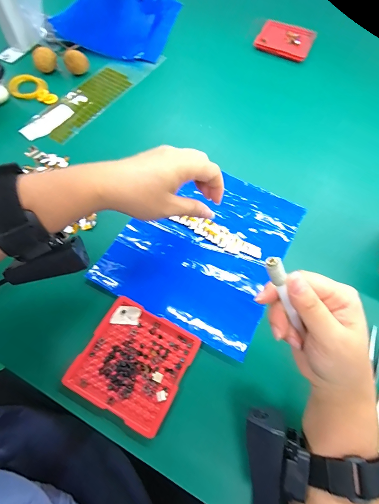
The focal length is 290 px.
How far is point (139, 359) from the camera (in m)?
0.282
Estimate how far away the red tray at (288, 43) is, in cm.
57.8
